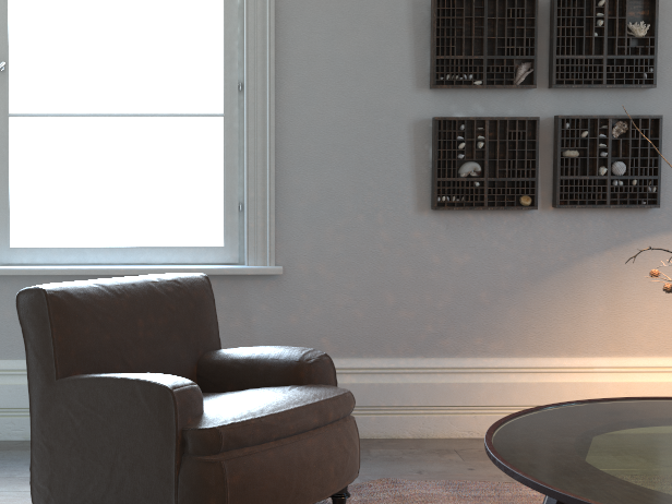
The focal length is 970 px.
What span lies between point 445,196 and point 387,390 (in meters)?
0.90

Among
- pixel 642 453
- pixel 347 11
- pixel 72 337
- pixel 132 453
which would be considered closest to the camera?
pixel 642 453

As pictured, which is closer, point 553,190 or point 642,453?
point 642,453

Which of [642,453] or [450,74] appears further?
[450,74]

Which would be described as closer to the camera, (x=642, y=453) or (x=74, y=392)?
(x=642, y=453)

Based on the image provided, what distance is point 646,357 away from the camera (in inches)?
179

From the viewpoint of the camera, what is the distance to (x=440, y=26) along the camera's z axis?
431 cm

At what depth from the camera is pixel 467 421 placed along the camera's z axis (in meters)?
4.45

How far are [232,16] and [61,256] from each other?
1.34m

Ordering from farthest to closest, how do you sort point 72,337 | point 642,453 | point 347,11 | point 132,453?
point 347,11 → point 72,337 → point 132,453 → point 642,453

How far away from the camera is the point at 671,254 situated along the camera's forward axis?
455 cm

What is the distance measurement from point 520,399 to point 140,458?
2157 mm

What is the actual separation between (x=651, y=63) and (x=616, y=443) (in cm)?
252

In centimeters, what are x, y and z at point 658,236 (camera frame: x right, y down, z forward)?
(145, -7, 454)

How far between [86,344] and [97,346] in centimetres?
5

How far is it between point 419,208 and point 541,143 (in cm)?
63

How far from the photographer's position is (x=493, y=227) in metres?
4.46

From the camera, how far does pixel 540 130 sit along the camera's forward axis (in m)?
4.45

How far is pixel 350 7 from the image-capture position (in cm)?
434

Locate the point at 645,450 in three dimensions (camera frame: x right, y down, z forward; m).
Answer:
(0.72, 0.46, 2.37)

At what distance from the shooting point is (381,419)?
4412 mm

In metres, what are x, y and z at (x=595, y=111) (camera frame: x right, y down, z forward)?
(1.17, -0.64, 4.48)

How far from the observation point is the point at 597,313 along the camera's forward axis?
14.9 feet
